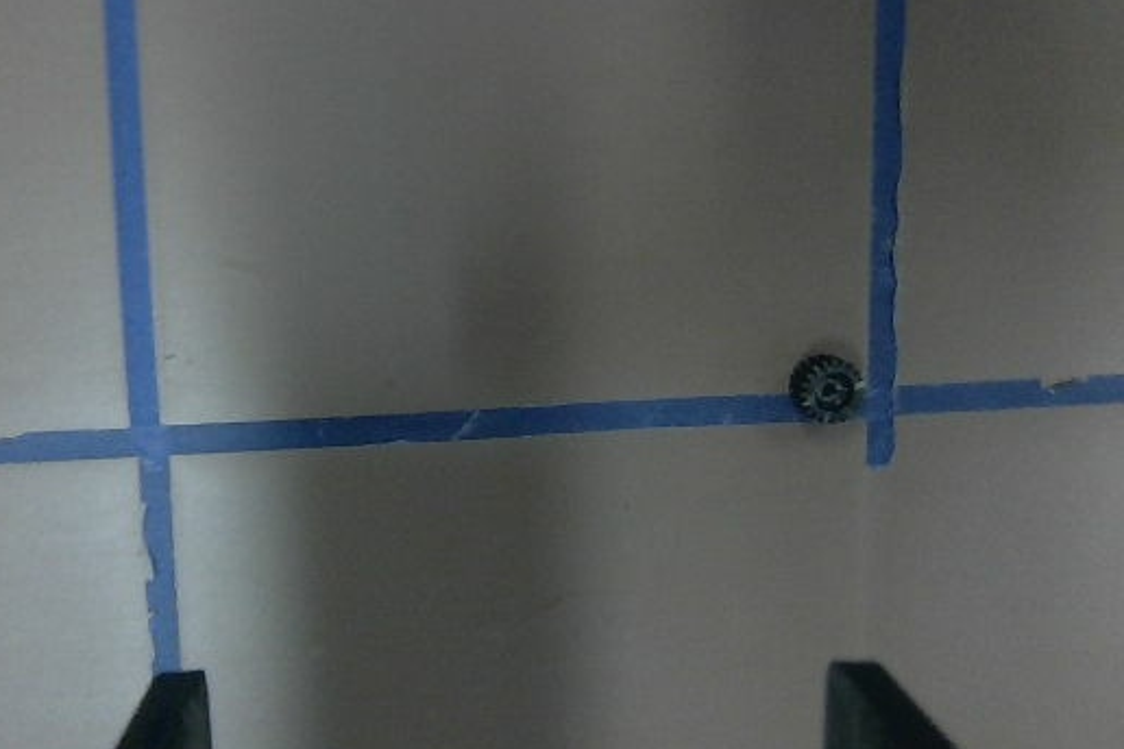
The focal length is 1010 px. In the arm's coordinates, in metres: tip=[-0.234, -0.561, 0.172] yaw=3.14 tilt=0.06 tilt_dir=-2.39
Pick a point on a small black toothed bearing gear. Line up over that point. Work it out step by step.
Small black toothed bearing gear: pixel (826, 382)
Spot straight below the gripper: (450, 462)
Error right in the image ≈ 0.123 m
Error up in the image ≈ 0.024 m
Image right, in the arm's axes = (cos(yaw), sin(yaw)) = (cos(3.14), sin(3.14)) = (-1.000, 0.002)
Image up, in the arm's axes = (-sin(yaw), cos(yaw)) = (-0.002, -1.000)
Move = error right · image right + error up · image up = 0.123 · (-1.000, 0.002) + 0.024 · (-0.002, -1.000) = (-0.123, -0.024) m
New position = tip + move = (-0.234, -0.561) + (-0.123, -0.024) = (-0.357, -0.585) m
Distance to move = √((-0.123)² + (-0.024)²) = 0.125 m
Lined up to begin with (within 0.02 m)? 0.125 ≥ 0.02, so no
